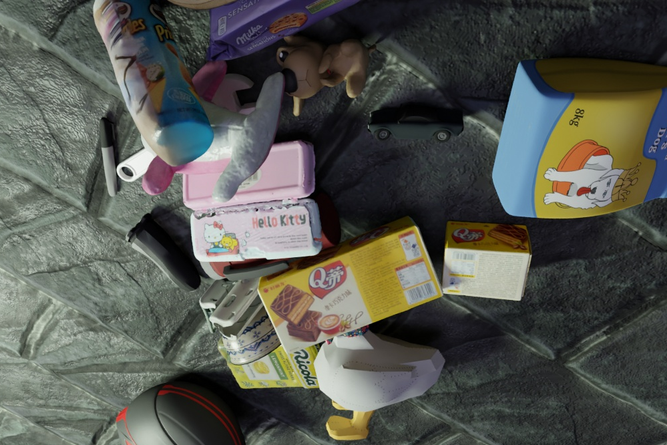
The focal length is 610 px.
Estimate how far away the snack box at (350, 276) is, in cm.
84.7
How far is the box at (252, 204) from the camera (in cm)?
82.2
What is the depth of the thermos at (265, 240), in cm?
87.4
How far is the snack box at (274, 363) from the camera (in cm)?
108.6
